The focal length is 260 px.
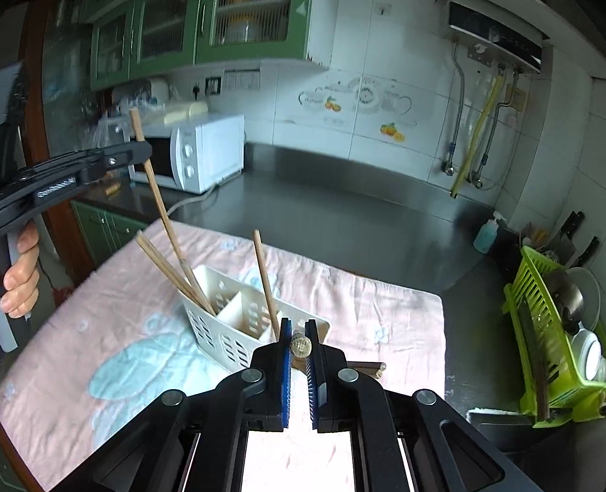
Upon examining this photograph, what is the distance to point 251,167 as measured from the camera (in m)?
1.096

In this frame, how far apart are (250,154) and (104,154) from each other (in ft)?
3.281

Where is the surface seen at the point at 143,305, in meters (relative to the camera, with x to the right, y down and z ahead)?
(-0.315, 0.113, 0.422)

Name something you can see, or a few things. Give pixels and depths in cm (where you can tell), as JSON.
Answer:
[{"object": "white slotted utensil caddy", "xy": [229, 333], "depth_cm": 27.1}, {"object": "steel counter", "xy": [337, 205], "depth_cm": 87.6}, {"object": "green dish rack", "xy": [552, 345]}, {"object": "blue soap bottle", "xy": [487, 234], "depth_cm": 74.2}, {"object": "pink towel", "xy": [122, 312], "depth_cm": 39.8}, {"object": "white microwave", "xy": [204, 151], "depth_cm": 76.8}]

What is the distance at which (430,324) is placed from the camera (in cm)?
46.9

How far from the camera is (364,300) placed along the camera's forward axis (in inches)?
20.00

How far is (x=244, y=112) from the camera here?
0.978m

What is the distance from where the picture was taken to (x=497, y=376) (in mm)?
378

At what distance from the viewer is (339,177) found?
1004 millimetres

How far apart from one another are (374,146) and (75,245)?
156.1 cm

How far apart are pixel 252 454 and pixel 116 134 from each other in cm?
133.0

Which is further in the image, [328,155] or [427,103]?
[328,155]

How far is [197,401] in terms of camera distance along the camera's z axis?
0.211 ft

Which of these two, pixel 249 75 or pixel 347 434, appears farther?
pixel 249 75

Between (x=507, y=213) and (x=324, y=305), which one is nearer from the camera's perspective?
(x=324, y=305)

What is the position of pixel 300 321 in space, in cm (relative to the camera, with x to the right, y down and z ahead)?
(-0.3, 9.1, 29.9)

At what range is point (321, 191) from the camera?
3.161 ft

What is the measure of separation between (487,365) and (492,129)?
31.35 inches
